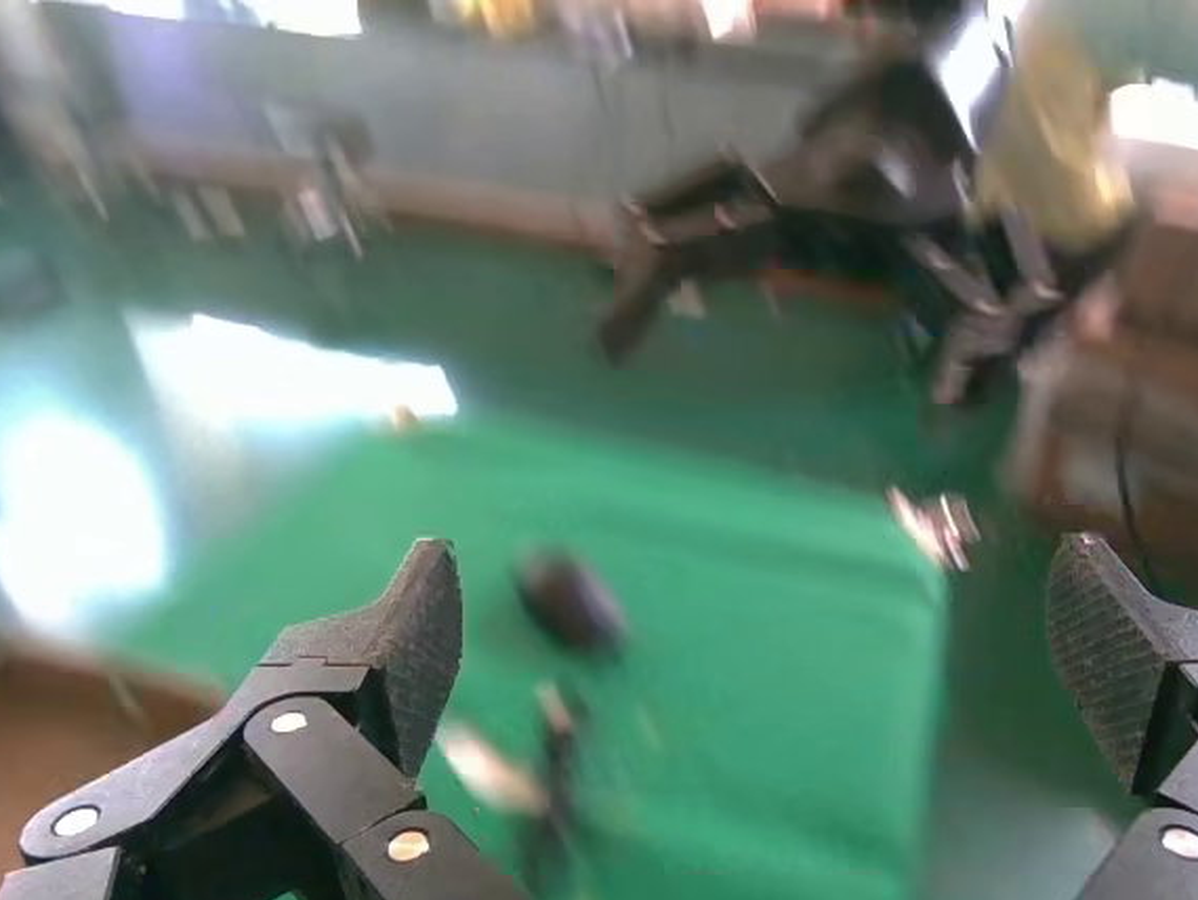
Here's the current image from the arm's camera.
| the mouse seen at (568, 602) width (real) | 4.1 centimetres |
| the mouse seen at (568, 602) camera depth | 49.8 centimetres |
